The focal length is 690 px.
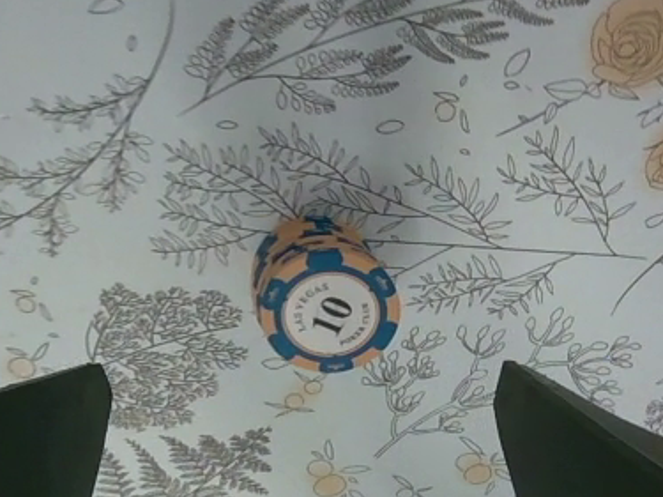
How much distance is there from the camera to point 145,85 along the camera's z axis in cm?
19.8

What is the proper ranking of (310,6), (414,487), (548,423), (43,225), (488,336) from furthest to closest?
(414,487)
(488,336)
(43,225)
(310,6)
(548,423)

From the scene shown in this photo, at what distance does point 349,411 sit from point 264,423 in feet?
0.103

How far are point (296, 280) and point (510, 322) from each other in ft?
0.282

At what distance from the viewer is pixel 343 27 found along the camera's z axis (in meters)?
0.195

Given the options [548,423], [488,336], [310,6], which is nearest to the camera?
[548,423]

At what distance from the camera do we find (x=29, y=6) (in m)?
0.188

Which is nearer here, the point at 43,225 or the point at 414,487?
the point at 43,225

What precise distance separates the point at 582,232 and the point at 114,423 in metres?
0.175

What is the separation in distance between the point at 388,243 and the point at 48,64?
112mm

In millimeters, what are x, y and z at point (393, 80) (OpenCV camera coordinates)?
(17, -47, 202)

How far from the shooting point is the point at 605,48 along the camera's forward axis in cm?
20.2

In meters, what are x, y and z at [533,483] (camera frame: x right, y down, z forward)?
(0.037, 0.043, 0.124)

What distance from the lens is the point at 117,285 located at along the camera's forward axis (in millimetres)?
223

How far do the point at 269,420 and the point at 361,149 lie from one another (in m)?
0.105

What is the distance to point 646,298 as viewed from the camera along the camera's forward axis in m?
0.237

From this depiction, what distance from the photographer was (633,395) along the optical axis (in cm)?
25.4

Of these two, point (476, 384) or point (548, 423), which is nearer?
point (548, 423)

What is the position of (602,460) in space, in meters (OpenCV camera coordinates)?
(0.038, 0.030, 0.096)

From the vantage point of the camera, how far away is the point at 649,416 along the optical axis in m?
0.259

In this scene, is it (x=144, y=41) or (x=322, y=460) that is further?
(x=322, y=460)

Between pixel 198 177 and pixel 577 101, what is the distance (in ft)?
0.373

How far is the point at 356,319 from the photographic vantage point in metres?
0.198
